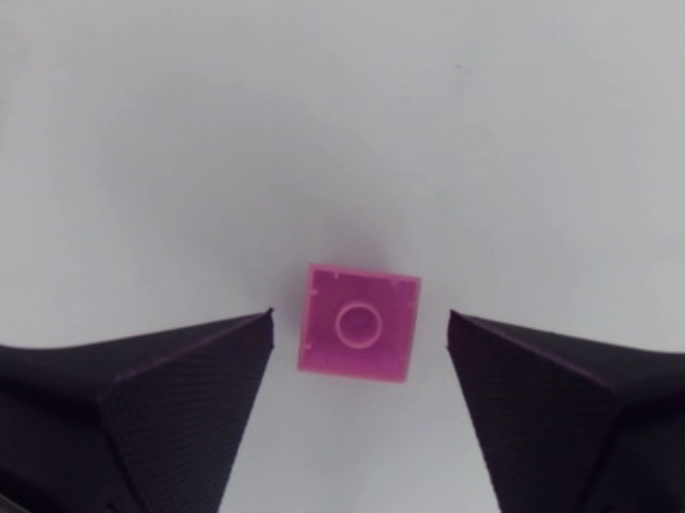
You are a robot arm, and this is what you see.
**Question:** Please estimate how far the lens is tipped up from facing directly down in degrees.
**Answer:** 2

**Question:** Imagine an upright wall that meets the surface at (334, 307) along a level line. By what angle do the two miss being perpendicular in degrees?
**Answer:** 10

